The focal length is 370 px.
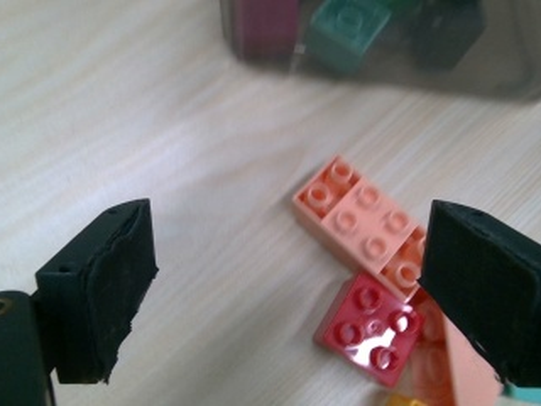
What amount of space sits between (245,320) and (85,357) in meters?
0.098

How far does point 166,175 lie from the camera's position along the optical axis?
178 mm

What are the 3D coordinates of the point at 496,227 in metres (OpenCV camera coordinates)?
(0.049, 0.005, 0.081)

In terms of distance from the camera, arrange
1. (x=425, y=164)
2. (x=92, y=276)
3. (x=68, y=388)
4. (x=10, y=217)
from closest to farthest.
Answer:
(x=92, y=276) → (x=68, y=388) → (x=10, y=217) → (x=425, y=164)

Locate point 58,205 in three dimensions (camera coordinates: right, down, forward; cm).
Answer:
(-9.9, 0.1, 16.6)

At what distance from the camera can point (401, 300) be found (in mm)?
150

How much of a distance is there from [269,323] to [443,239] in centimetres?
9.2

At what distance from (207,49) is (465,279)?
180mm

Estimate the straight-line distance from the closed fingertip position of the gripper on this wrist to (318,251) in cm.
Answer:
6.4

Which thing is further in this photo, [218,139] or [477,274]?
[218,139]

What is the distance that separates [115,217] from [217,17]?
172 millimetres

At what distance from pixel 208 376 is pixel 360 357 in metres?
0.062

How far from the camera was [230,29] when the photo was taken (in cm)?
18.6

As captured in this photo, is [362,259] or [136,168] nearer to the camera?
[362,259]

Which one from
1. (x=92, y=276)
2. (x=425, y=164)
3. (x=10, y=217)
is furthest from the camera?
(x=425, y=164)

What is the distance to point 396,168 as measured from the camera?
19.4cm

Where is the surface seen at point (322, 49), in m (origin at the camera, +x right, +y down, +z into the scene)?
(0.026, -0.077, 0.186)

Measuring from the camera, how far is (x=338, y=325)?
0.466 ft

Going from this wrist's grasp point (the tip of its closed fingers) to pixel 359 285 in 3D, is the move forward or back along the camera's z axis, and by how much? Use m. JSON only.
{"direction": "forward", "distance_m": 0.036}

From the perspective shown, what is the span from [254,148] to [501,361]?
14.0 cm

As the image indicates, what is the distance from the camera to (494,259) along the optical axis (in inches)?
2.95

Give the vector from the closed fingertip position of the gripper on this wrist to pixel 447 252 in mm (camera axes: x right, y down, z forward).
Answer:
(37, 5, -24)

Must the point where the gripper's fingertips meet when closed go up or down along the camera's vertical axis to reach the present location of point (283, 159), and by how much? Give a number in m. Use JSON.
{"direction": "up", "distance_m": 0.029}

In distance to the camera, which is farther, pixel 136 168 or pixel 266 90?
pixel 266 90

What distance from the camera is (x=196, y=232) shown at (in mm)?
170

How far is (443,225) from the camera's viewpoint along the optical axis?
3.57 inches

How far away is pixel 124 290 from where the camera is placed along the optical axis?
3.06 inches
